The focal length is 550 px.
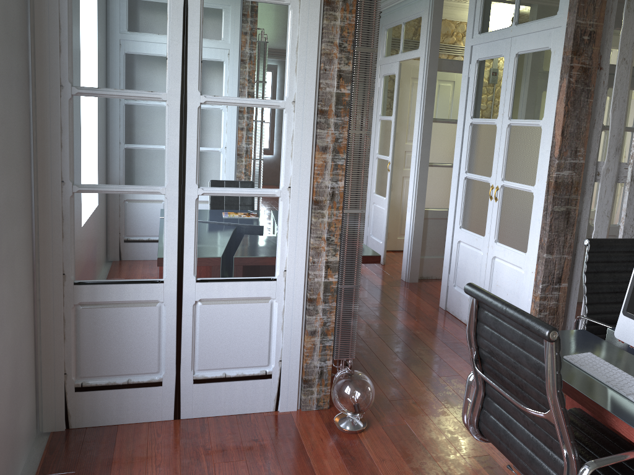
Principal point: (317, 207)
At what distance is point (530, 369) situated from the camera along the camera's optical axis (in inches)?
62.7

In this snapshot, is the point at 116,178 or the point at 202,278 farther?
the point at 202,278

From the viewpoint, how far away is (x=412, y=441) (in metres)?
2.70

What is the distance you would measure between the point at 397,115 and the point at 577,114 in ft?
11.7

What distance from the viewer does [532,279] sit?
355 centimetres

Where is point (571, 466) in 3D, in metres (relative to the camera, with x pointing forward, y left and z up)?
(1.52, -0.71, -0.72)

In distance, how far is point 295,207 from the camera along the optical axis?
2.72 metres

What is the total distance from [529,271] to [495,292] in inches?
17.4

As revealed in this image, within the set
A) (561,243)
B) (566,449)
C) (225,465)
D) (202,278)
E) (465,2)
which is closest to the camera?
(566,449)

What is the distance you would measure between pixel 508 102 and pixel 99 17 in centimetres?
272

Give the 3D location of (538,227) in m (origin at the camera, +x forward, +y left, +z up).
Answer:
(3.50, -1.41, -0.13)

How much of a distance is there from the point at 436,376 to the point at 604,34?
2192mm

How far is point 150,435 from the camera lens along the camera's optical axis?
2.61 meters

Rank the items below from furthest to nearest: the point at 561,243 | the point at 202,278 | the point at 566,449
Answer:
the point at 561,243
the point at 202,278
the point at 566,449

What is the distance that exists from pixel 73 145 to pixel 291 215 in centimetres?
105

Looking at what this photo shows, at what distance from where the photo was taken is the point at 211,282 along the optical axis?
269 centimetres

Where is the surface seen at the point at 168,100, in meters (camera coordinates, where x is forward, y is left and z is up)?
(2.49, 0.68, 0.48)

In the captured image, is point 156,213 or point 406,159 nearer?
point 156,213

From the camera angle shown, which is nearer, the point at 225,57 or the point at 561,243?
the point at 225,57

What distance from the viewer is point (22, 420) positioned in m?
2.32

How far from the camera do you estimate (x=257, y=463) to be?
2.45 m

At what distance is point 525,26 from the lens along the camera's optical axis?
12.0ft

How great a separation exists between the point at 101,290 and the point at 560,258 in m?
2.42
